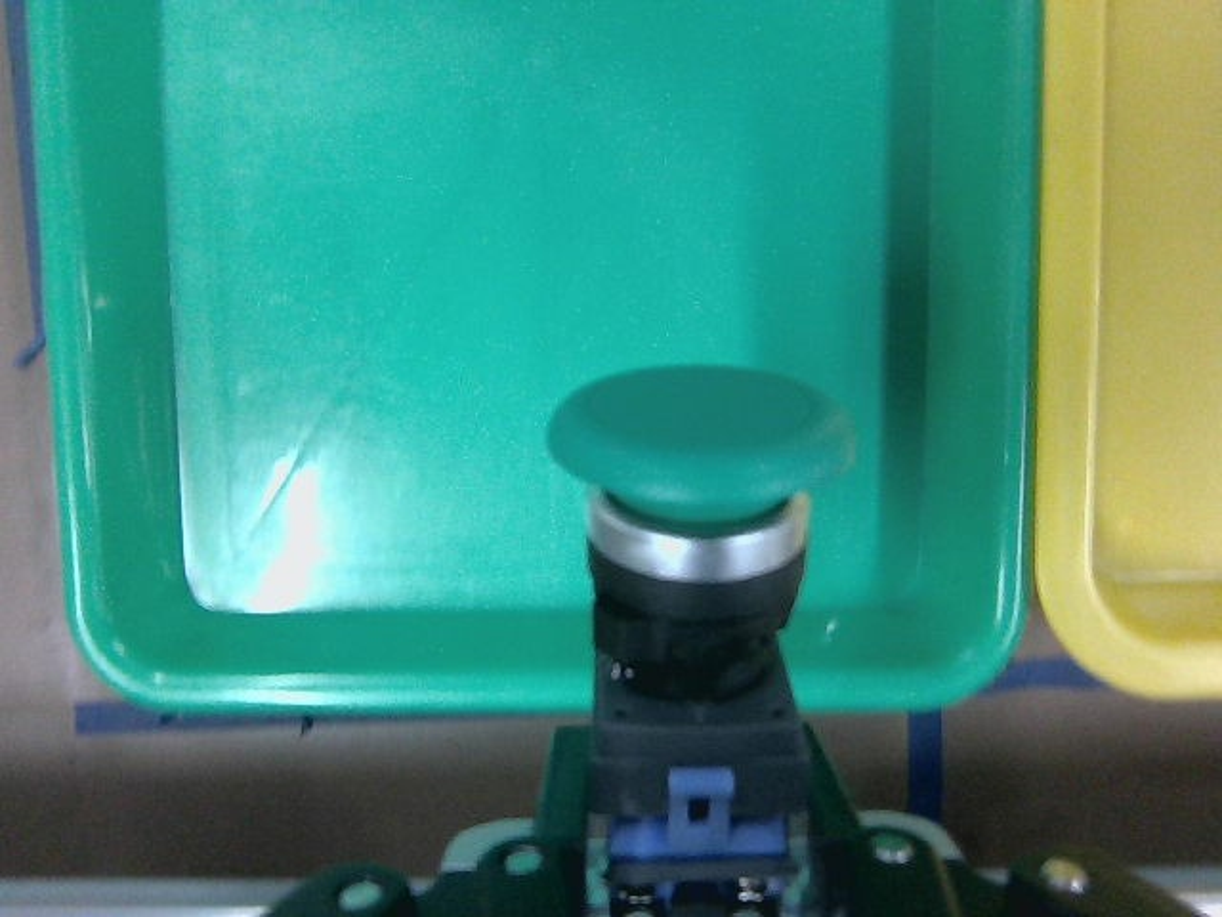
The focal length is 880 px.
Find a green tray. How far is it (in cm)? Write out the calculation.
Pixel: (350, 234)
Edges: (52, 356), (1030, 356)
Size in pixels = 1030 − 52 = 978 px
True size ≈ 24.8 cm
Distance = focal length × true size / size in pixels = 880 × 24.8 / 978 = 22.3 cm
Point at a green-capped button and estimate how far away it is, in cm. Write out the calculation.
Pixel: (690, 444)
Edges: (548, 444), (854, 444)
Size in pixels = 854 − 548 = 306 px
True size ≈ 4.3 cm
Distance = focal length × true size / size in pixels = 880 × 4.3 / 306 = 12.4 cm
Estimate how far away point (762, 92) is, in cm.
23.8
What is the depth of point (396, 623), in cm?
25.0
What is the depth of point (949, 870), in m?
0.108
